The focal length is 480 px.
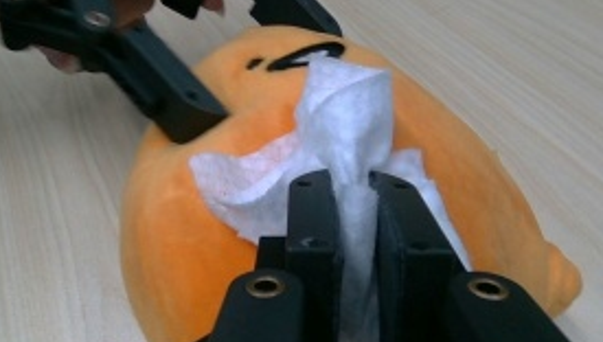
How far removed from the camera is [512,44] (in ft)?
0.98

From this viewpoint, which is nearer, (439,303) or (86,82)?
(439,303)

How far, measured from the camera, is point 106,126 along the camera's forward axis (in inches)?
10.67

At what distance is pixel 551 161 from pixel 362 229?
18.2 cm

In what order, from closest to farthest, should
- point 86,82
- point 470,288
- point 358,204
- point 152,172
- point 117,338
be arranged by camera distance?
1. point 470,288
2. point 358,204
3. point 152,172
4. point 117,338
5. point 86,82

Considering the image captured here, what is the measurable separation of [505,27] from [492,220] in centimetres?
23.7

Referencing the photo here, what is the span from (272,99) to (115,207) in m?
0.14

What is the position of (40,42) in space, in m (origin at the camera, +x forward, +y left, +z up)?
(0.141, 0.078, 0.038)

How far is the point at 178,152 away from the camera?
13.1cm

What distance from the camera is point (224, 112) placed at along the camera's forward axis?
140 millimetres

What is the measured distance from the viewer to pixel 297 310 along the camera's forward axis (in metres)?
0.06

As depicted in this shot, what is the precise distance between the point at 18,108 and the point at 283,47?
0.21 metres

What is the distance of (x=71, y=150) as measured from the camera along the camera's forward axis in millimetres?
259

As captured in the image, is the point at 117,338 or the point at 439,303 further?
the point at 117,338

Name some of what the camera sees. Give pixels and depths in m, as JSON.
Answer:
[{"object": "crumpled white tissue", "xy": [340, 121], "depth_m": 0.097}]

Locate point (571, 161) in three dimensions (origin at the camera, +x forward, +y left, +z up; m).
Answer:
(0.232, -0.132, 0.005)

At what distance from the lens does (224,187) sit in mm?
100

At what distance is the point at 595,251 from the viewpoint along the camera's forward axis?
19.9 cm
